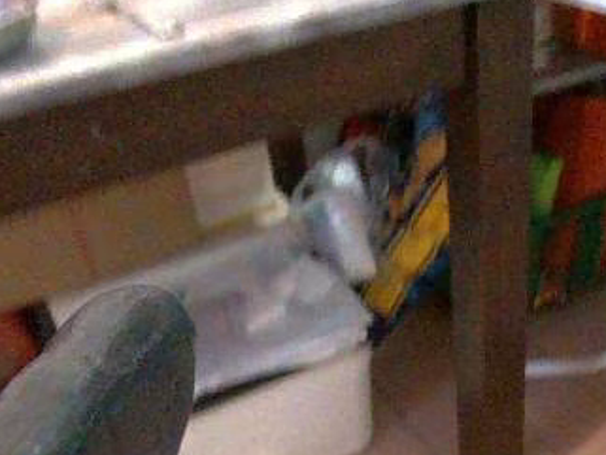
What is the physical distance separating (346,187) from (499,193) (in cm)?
43.2

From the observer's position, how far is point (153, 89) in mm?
564

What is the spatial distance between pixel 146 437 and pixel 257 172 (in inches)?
44.01

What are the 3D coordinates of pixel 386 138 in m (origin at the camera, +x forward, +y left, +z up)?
(1.176, -0.129, 0.135)

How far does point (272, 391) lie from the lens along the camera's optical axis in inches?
39.25

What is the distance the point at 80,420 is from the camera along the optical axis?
0.070 metres

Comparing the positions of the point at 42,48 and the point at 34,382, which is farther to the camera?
the point at 42,48

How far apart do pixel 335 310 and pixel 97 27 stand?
526 mm

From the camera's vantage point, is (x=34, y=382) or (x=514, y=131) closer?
(x=34, y=382)

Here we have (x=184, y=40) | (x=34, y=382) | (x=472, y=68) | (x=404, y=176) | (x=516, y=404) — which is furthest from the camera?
(x=404, y=176)

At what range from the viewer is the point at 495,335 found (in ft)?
2.767

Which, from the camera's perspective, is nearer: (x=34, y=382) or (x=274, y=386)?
(x=34, y=382)

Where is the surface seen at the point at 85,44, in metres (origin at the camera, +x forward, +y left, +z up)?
(0.572, 0.150, 0.127)

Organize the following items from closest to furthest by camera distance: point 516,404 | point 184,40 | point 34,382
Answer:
point 34,382, point 184,40, point 516,404

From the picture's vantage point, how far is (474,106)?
698 millimetres

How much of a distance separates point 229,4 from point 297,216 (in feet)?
1.941

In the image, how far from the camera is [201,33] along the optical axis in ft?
1.835

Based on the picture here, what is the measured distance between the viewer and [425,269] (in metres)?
1.140

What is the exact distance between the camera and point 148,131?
579 millimetres

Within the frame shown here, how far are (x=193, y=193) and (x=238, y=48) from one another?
24.21 inches

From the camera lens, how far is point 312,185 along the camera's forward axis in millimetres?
1223

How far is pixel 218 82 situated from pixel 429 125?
0.544 metres

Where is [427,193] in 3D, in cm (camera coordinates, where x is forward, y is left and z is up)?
(103.1, -16.9, 4.6)
